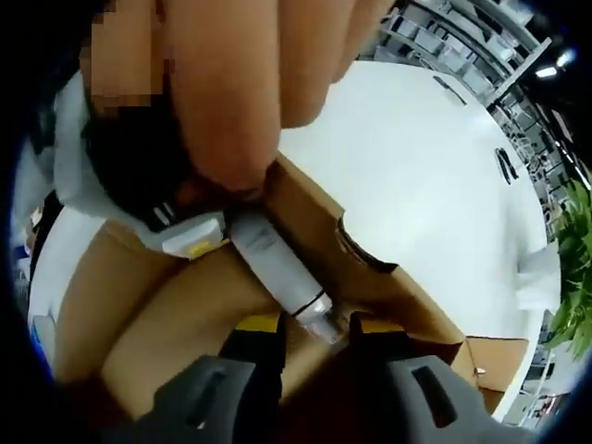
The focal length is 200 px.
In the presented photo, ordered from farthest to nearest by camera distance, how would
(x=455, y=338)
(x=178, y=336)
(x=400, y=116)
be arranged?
(x=400, y=116) → (x=178, y=336) → (x=455, y=338)

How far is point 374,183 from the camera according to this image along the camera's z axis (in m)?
0.193

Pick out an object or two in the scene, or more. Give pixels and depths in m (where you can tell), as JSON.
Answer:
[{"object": "plant", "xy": [578, 278]}, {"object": "white tube", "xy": [278, 264], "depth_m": 0.113}]

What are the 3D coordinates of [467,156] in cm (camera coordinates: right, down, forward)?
(32.8, -14.4, 28.8)

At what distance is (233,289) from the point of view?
12.9 cm

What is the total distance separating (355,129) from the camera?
21.5 cm

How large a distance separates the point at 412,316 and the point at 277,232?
92 millimetres

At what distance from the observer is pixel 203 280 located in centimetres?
12.6

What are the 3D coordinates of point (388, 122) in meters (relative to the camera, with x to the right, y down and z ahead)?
(0.114, -0.151, 0.239)

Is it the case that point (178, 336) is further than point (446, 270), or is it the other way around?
point (446, 270)

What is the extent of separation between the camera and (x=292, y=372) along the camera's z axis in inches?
4.64

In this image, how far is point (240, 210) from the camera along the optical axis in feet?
0.389

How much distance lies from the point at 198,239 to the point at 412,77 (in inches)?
24.02

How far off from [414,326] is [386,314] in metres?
0.019

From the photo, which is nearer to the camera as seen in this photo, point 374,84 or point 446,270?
point 446,270

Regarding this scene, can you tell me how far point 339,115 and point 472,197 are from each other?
0.257 metres

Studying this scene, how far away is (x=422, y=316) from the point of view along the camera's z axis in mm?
69

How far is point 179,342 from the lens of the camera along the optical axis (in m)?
0.105
